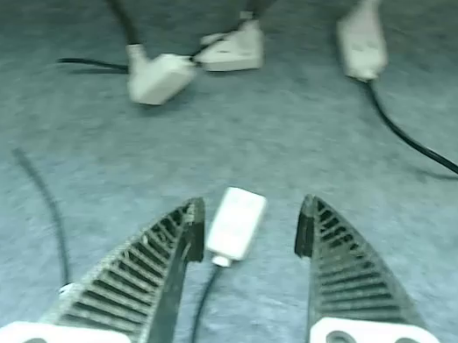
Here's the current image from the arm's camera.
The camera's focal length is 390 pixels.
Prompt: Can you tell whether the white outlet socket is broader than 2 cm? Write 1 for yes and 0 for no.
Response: 1

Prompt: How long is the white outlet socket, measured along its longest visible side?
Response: Approximately 6 cm

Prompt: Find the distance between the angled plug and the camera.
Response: Approximately 34 cm

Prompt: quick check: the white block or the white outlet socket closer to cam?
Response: The white outlet socket

